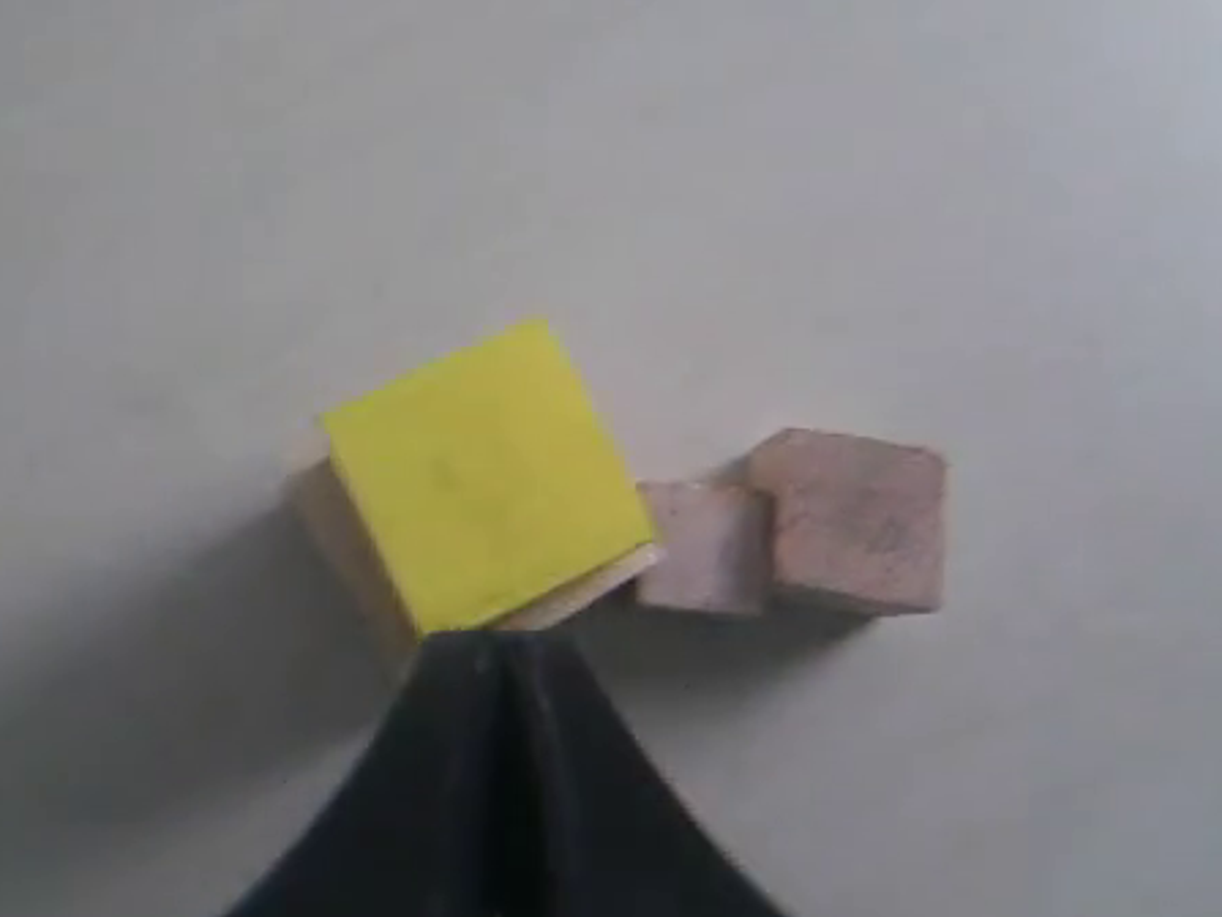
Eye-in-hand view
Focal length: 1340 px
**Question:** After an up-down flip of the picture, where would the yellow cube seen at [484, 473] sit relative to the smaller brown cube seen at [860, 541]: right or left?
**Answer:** left

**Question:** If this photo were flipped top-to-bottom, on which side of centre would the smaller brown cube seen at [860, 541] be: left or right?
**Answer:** right

